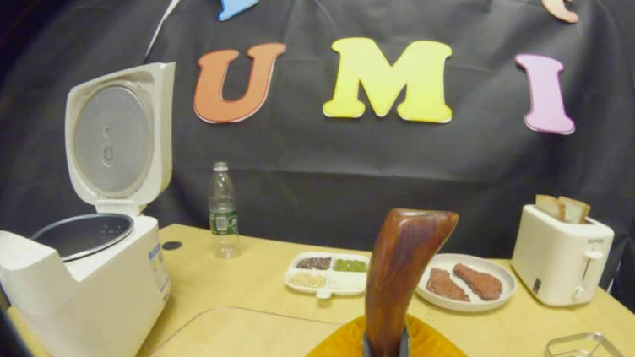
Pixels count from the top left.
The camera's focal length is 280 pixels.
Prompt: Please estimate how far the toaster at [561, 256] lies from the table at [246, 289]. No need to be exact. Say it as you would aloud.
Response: fifty-three centimetres

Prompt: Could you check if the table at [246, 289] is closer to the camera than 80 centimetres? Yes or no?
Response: yes

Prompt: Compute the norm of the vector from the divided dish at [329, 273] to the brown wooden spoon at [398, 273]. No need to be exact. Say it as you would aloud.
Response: forty-two centimetres

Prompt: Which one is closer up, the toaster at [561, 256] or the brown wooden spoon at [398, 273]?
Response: the brown wooden spoon

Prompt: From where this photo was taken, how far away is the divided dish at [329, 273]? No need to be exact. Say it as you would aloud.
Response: forty-eight centimetres

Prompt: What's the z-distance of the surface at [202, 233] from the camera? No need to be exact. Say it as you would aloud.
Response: seventy-three centimetres

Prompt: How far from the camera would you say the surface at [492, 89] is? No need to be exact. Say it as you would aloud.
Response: sixty centimetres

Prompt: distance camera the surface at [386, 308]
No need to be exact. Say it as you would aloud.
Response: nine centimetres

